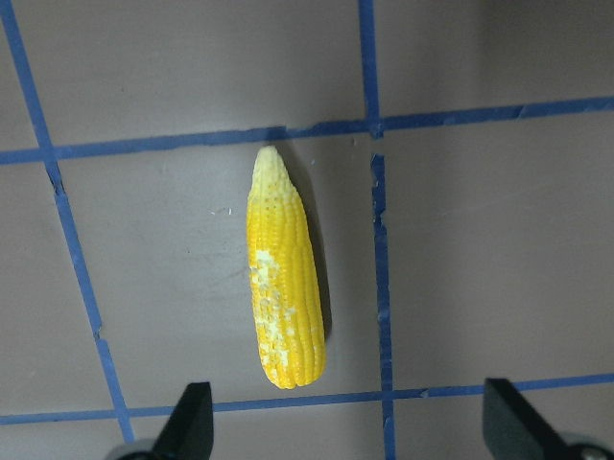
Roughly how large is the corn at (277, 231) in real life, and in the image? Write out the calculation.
Actual size: about 17.8 cm
Edge pixels: (267, 146), (296, 385)
Apparent size = sqrt((296 - 267)^2 + (385 - 146)^2) = 241 px
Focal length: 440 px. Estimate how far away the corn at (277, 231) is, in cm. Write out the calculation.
Distance from the camera = focal length * actual size / apparent size = 440 * 17.8 / 241 = 32.5 cm
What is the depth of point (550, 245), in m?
0.35
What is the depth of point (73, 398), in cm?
39.8
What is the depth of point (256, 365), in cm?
38.6
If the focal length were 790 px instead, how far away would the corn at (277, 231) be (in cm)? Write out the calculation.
Distance from the camera = focal length * actual size / apparent size = 790 * 17.8 / 241 = 58.3 cm
